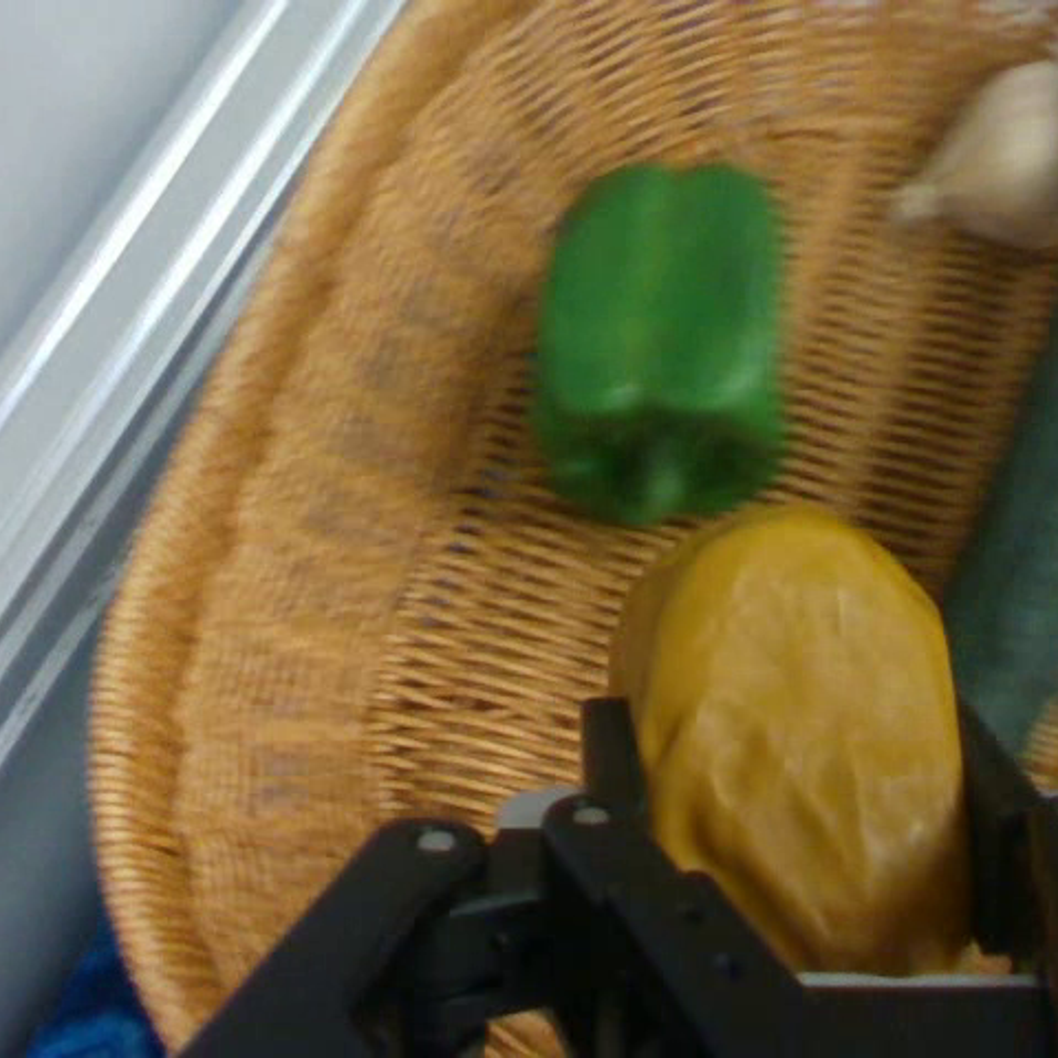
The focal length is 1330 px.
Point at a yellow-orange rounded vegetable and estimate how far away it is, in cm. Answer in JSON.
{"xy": [799, 719], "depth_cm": 15.7}
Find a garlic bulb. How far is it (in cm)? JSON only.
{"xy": [1001, 153], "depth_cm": 34.5}
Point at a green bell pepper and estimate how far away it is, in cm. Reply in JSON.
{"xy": [662, 338], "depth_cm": 31.0}
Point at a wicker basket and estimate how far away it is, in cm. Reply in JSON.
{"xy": [289, 662], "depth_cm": 34.5}
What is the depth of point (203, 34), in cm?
45.4
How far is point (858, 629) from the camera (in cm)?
16.4
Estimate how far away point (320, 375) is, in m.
0.35
